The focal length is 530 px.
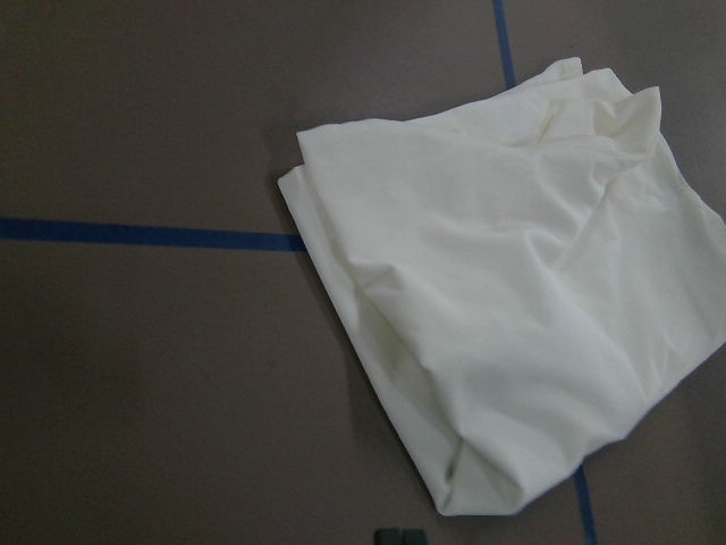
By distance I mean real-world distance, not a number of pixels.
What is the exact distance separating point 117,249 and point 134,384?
6.8cm

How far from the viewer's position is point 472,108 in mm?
378

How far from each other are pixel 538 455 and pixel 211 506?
0.187 metres

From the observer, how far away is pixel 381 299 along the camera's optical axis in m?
0.301

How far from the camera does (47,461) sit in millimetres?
232

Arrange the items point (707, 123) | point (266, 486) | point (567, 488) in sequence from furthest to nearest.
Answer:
point (707, 123)
point (567, 488)
point (266, 486)

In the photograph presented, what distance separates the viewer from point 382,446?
0.968ft

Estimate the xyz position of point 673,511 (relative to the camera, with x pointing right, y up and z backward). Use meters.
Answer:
(0.217, -0.165, -0.368)

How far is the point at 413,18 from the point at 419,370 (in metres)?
0.254

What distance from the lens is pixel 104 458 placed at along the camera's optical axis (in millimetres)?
241

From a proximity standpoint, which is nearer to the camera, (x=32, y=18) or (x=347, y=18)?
(x=32, y=18)

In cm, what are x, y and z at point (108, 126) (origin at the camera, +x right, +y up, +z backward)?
(-13.5, 7.9, -27.8)

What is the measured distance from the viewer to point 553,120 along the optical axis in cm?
40.1

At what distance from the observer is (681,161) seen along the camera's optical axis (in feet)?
1.532

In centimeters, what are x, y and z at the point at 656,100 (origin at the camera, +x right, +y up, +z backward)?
(24.3, 14.5, -43.6)

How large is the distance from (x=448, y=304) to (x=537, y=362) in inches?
2.56

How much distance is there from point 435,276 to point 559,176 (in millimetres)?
134

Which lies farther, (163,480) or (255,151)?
(255,151)

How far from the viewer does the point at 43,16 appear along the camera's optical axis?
0.279m

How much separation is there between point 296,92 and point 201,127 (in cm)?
6.5

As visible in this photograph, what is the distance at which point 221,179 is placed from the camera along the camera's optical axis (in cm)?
29.6

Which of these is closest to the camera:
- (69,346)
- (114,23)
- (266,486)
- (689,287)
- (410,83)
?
(69,346)

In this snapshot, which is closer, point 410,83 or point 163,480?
point 163,480
